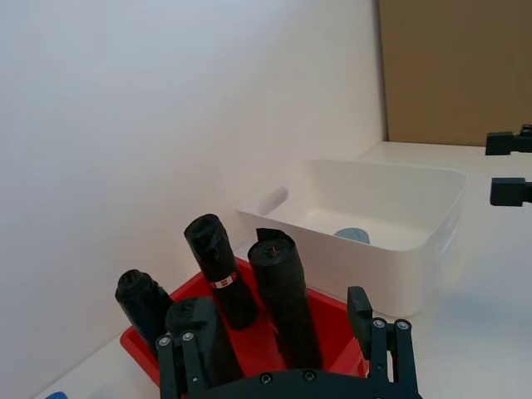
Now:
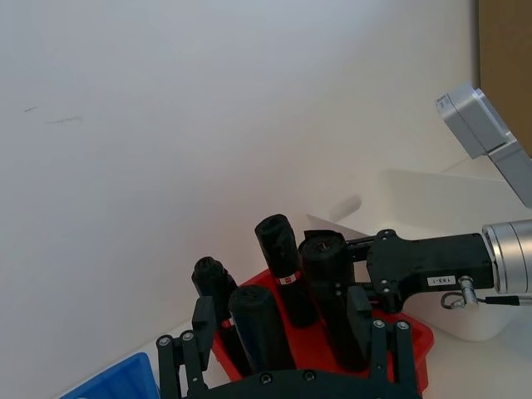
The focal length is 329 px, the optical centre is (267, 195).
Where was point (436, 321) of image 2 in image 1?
[372, 302]
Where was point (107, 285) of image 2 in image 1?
[2, 320]
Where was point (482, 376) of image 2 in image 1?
[416, 348]
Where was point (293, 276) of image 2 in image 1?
[230, 278]
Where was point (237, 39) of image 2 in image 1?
[145, 22]
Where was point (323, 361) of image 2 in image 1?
[269, 360]
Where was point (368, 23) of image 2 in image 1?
[283, 12]
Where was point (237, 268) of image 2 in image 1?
[165, 275]
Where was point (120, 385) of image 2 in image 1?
out of view
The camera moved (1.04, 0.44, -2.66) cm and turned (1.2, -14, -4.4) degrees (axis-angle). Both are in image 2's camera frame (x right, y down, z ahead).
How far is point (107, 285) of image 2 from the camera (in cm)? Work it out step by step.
In image 1: (2, 320)
Lens distortion: small
Corrected for the turn = (2, 320) rotated by (-1.2, 14, 4.4) degrees = (106, 294)
Disparity in y = 294 - 285 = 9 px, too small to triangulate
Depth ≈ 47.0 cm
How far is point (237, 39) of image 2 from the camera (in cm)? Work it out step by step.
In image 1: (145, 22)
Lens distortion: small
Corrected for the turn = (145, 22) rotated by (-1.2, 14, 4.4) degrees = (243, 34)
Disparity in x = 243 - 237 = 6 px, too small to triangulate
Depth ≈ 49.8 cm
